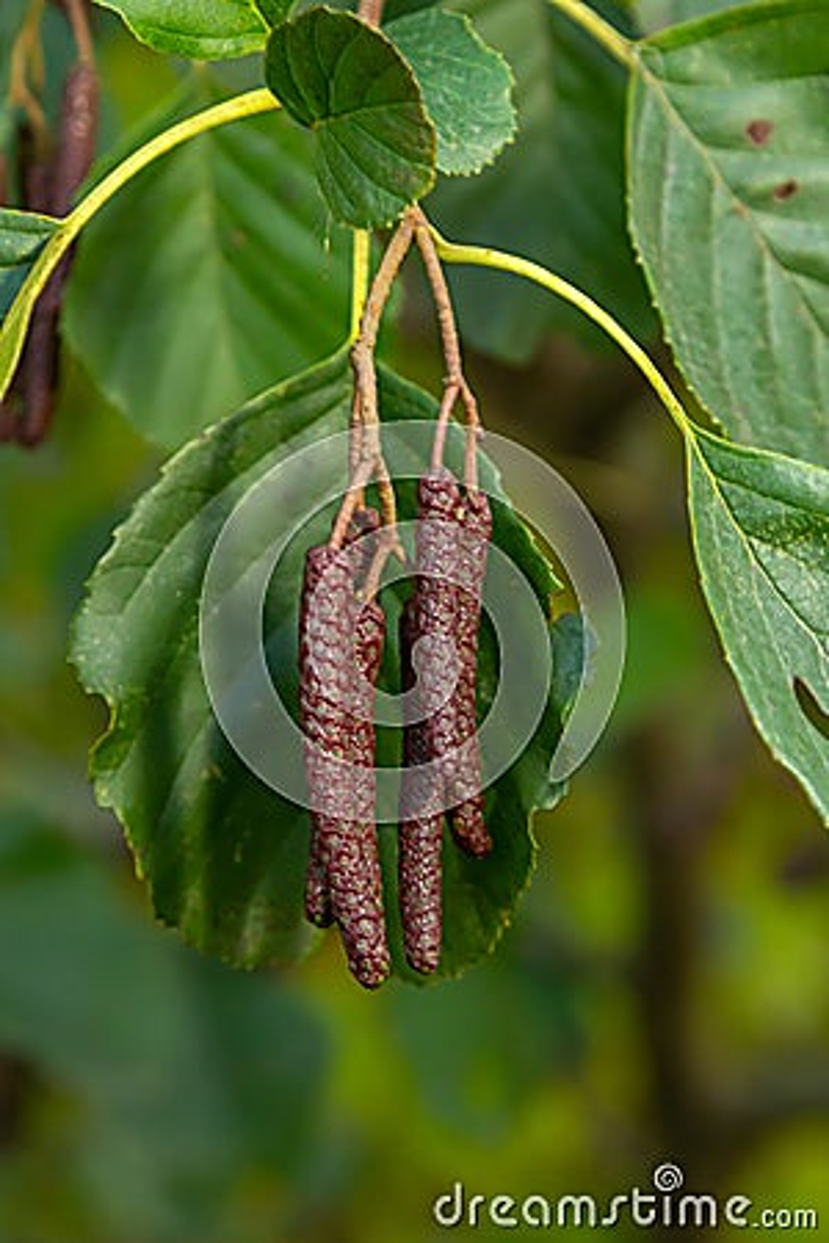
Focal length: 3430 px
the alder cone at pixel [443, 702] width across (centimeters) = 0.5
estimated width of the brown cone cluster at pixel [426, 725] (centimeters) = 1.5
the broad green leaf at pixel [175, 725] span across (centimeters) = 4.9
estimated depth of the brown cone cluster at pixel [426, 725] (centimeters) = 29.1
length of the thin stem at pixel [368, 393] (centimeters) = 2.9
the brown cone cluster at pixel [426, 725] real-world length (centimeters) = 4.3
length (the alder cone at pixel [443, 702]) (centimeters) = 4.1
